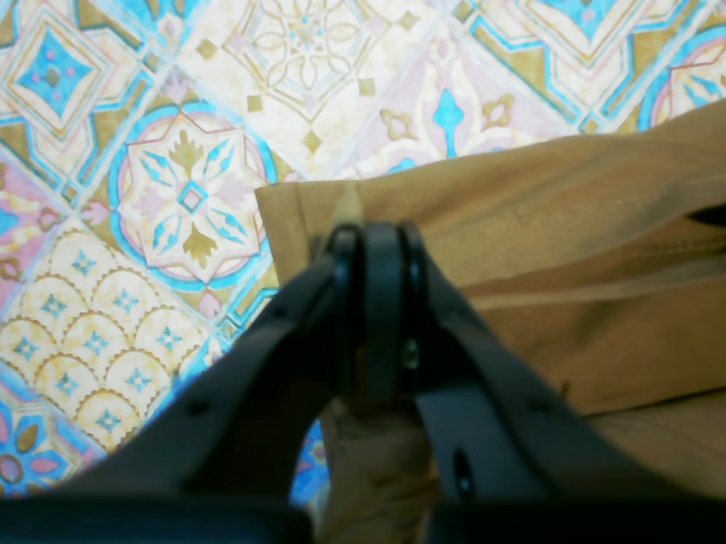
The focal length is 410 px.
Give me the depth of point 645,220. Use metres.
0.16 metres
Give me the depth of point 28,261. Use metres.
0.22 metres
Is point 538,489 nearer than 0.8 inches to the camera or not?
no
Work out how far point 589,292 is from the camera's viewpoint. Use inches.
7 inches
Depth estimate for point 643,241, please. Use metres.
0.16 metres
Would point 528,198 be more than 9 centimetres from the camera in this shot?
yes
